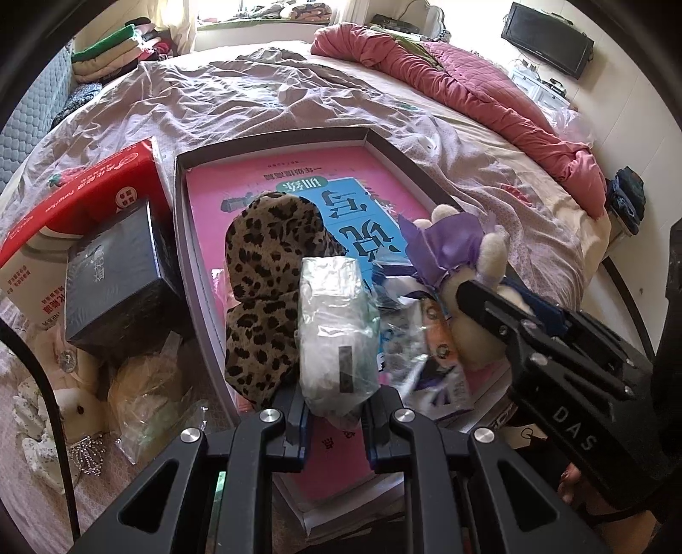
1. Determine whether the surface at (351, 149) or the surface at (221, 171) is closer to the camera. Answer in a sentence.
The surface at (221, 171) is closer.
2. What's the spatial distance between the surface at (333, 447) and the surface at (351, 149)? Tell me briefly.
Looks like 29.9 cm.
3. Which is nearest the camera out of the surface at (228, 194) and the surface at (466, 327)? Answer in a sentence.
The surface at (466, 327) is nearer the lens.
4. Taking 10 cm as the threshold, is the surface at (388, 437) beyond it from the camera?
no
